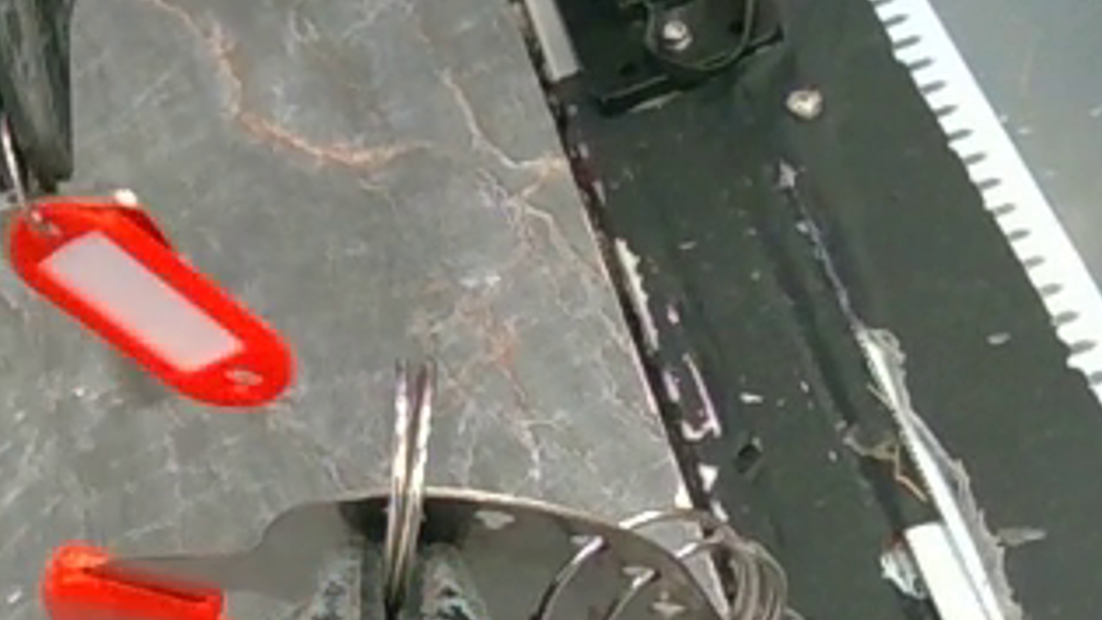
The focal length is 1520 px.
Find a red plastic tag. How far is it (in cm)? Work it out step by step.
Pixel: (96, 260)
Opposite edges: (27, 206), (283, 389)
Size in the image = sqrt((283 - 27)^2 + (389 - 206)^2) = 315 px
Real size: about 4.5 cm
Distance = focal length * real size / size in the image = 1520 * 4.5 / 315 = 21.7 cm
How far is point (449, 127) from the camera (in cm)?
55.6
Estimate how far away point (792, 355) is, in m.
0.46
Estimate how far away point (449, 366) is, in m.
0.50
